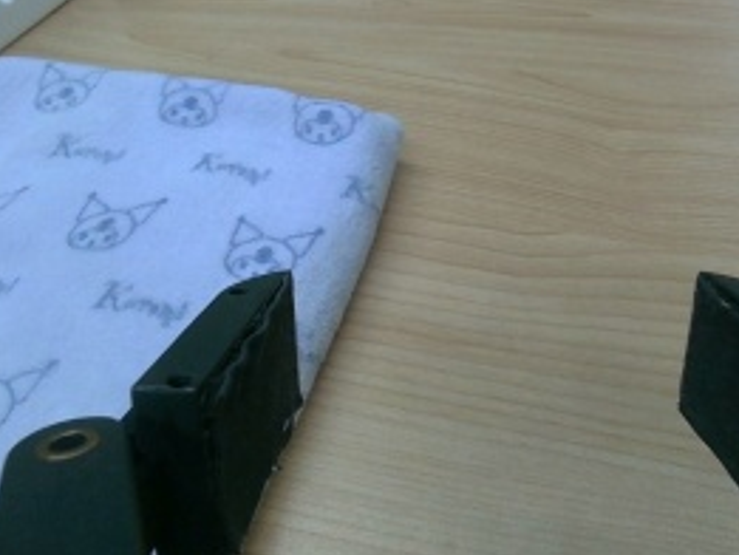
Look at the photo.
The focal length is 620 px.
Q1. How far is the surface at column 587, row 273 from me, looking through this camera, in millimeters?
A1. 190 mm

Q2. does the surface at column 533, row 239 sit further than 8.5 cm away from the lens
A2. Yes

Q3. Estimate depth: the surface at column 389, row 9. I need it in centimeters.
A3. 31.9 cm

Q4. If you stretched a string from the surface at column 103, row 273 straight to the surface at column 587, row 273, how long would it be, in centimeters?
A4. 14.6 cm

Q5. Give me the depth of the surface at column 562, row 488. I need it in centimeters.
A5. 14.9 cm

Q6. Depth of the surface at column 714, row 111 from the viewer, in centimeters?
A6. 23.2 cm

